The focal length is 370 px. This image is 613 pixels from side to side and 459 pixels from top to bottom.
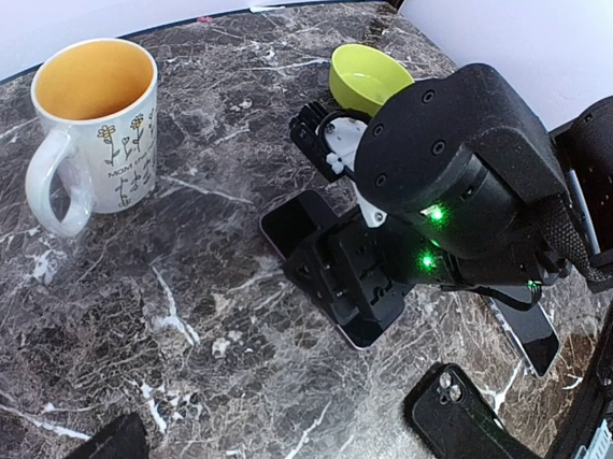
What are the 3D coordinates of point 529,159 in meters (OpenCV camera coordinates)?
(0.075, -0.024, 0.107)

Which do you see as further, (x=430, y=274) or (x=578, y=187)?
(x=430, y=274)

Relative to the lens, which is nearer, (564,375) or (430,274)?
(430,274)

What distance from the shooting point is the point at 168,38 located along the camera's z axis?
40.2 cm

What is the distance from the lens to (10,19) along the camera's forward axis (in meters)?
0.269

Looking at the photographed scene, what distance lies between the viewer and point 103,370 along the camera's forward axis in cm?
22.9

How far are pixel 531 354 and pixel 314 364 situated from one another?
26.7 cm

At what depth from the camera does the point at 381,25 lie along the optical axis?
1.915 ft

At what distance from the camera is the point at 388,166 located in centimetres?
13.6

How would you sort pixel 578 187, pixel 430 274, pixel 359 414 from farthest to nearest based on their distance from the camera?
pixel 359 414
pixel 430 274
pixel 578 187

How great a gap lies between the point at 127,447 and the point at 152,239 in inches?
9.11

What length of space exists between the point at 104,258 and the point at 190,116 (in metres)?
0.172

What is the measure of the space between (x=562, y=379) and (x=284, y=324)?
14.71 inches

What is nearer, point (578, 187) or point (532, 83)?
point (578, 187)

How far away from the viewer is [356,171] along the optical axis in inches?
5.99

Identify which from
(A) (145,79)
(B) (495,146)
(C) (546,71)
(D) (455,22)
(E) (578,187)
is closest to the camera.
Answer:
(B) (495,146)

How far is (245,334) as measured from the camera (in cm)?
27.9

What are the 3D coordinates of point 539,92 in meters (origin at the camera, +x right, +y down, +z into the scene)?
(0.442, -0.260, 0.573)

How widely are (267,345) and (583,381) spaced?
1.446 ft

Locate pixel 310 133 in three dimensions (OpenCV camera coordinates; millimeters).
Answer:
(3, -62, 234)

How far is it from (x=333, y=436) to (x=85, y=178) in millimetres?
272

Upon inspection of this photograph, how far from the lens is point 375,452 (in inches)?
10.48

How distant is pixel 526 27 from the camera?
53.0 centimetres
